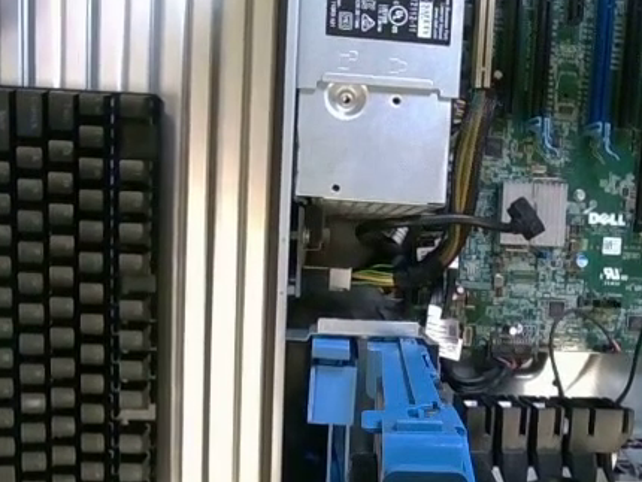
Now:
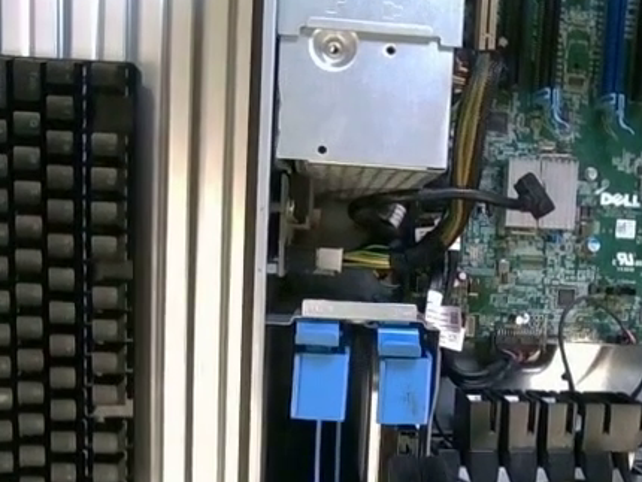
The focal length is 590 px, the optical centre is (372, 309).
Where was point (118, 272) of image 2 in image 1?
[142, 286]
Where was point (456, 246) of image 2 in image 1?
[454, 265]
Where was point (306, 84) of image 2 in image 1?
[322, 130]
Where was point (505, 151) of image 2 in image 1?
[500, 174]
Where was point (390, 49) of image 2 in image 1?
[396, 100]
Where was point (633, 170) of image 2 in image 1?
[619, 192]
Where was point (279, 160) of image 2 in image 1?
[298, 196]
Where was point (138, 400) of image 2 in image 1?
[160, 405]
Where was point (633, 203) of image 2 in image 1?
[619, 222]
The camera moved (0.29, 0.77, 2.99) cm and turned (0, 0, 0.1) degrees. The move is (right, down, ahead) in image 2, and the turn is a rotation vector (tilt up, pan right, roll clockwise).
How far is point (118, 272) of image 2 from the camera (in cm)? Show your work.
Match in image 1: (142, 286)
Lens distortion: small
With the camera's turn undone = (142, 286) rotated by (0, 0, -0.1) degrees = (142, 286)
Shift in x = 142 - 118 = 24 px
Pixels from centre = 142 - 372 = -230 px
Depth = (focal length * move right - pixels from centre * move ahead) / shift = (590 * 0.29 - (-230) * 2.99) / 24 = (171.1 - (-687.7)) / 24 = 858.8 / 24 = 35.8 cm
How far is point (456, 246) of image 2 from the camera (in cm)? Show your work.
Match in image 1: (454, 265)
Lens distortion: small
With the camera's turn undone = (454, 265) rotated by (0, 0, -0.1) degrees = (454, 265)
Shift in y = 265 - 246 = 19 px
Pixels from centre = 265 - 309 = -44 px
Depth = (focal length * move down - pixels from centre * move ahead) / shift = (590 * 0.77 - (-44) * 2.99) / 19 = (454.3 - (-131.56)) / 19 = 585.86 / 19 = 30.8 cm
